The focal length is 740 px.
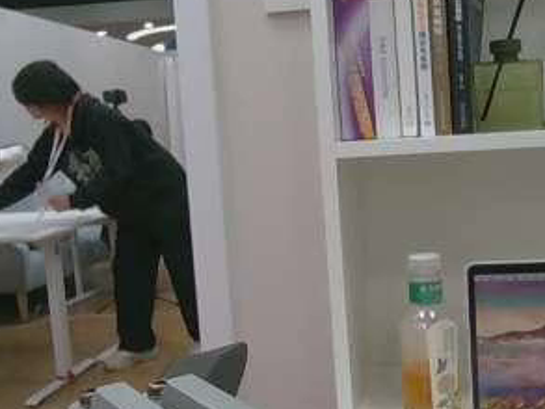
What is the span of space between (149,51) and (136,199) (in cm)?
369.1

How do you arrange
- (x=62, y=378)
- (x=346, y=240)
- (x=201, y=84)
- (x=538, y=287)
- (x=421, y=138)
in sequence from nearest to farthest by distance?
(x=538, y=287), (x=421, y=138), (x=346, y=240), (x=201, y=84), (x=62, y=378)

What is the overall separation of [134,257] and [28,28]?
2929 mm

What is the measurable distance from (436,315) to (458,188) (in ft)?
0.853

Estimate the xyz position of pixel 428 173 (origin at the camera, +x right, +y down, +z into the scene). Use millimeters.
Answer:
(231, -46, 1057)

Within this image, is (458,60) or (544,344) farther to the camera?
(458,60)

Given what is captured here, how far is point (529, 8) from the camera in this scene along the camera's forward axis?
3.275 feet

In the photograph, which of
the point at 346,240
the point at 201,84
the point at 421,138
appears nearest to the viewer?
the point at 421,138

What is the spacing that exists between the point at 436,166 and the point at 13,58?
16.158 feet

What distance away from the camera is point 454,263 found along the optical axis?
41.76 inches

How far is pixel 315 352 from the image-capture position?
113.6 centimetres

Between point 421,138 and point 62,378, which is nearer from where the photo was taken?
point 421,138

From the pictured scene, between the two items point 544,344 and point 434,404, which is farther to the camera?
point 434,404

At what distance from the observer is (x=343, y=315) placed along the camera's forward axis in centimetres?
85.8

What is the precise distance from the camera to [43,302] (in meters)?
4.900

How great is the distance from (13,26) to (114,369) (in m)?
2.988

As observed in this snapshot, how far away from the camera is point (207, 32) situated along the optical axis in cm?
110.6

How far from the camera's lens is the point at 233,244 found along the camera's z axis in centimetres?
114.6

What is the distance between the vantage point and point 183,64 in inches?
43.78

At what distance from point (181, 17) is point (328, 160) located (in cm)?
39.7

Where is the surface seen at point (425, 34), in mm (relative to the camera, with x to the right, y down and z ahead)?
(183, -204, 855)

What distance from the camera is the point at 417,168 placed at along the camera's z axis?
1.054 meters

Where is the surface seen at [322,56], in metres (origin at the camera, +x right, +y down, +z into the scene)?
(0.059, -0.169, 0.832)
